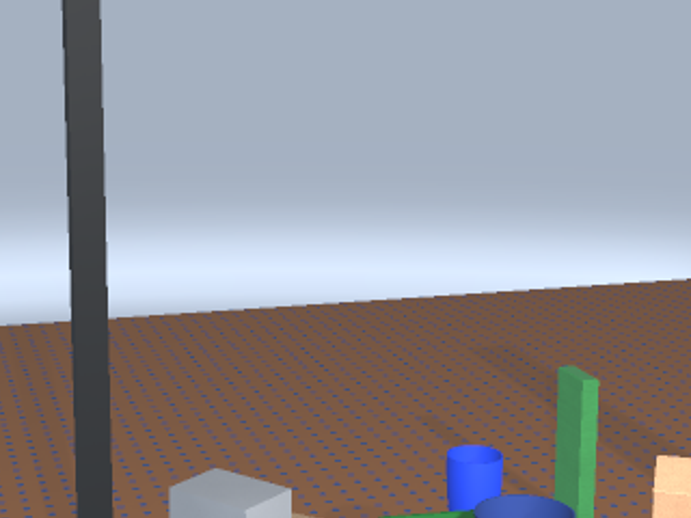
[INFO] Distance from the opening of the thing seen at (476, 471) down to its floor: 0.061 meters
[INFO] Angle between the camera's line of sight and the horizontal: 12°
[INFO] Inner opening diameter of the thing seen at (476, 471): 0.048 meters
